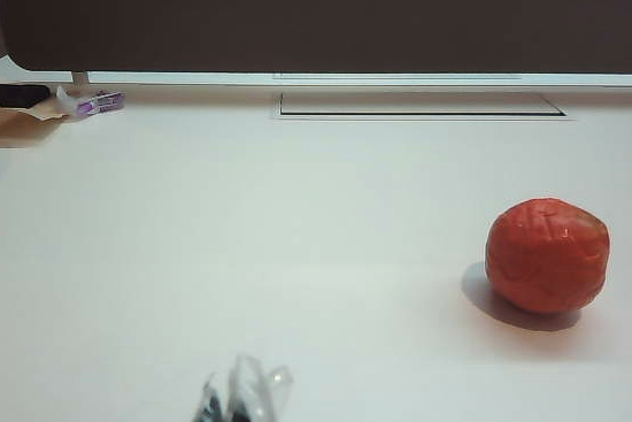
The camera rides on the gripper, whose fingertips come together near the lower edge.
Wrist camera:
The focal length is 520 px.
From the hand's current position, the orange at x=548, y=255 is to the right.
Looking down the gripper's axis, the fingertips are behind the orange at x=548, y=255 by 19.9 centimetres.
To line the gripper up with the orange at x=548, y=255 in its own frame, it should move 17.2 centimetres right and 9.8 centimetres down.
